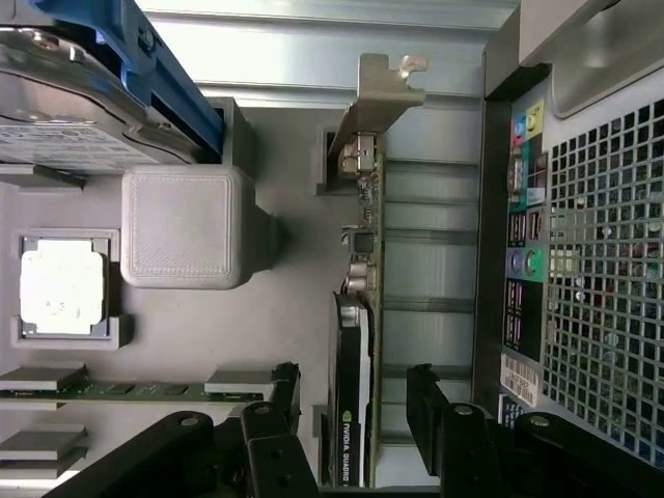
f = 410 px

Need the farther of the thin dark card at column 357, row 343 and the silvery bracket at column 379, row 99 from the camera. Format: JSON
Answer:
{"result": "thin dark card"}
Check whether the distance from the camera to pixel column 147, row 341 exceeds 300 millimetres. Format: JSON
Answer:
{"result": false}
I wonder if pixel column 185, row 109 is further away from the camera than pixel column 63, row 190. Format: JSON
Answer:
{"result": false}
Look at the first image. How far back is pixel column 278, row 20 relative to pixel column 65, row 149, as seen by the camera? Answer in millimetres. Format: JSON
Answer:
{"result_mm": 75}
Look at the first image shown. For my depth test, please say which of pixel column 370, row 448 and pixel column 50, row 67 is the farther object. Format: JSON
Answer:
{"result": "pixel column 370, row 448"}
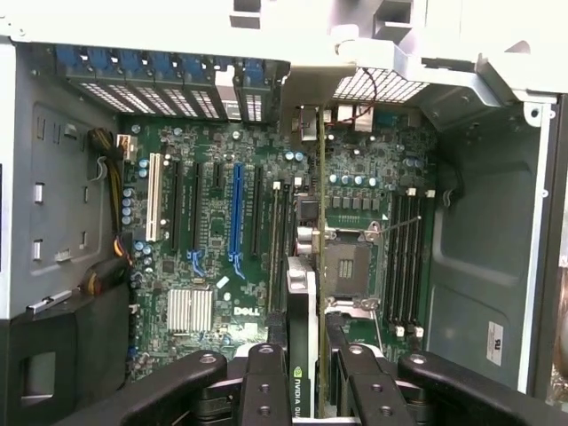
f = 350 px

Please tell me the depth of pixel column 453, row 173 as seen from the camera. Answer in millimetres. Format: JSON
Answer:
{"result_mm": 342}
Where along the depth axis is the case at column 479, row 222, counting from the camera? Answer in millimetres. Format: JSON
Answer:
{"result_mm": 297}
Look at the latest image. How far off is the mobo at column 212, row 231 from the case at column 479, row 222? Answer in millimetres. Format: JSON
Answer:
{"result_mm": 250}
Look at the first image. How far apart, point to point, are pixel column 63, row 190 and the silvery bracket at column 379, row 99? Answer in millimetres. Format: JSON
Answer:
{"result_mm": 201}
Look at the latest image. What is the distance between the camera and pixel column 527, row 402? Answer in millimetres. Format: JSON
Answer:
{"result_mm": 79}
